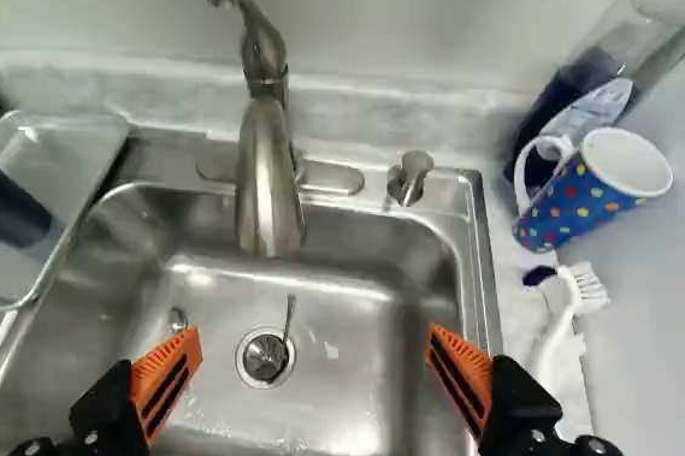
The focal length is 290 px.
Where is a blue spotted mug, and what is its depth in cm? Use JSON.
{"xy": [603, 177], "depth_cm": 26.6}
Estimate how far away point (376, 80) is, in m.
0.40
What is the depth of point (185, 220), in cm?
50.8
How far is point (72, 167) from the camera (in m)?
0.45
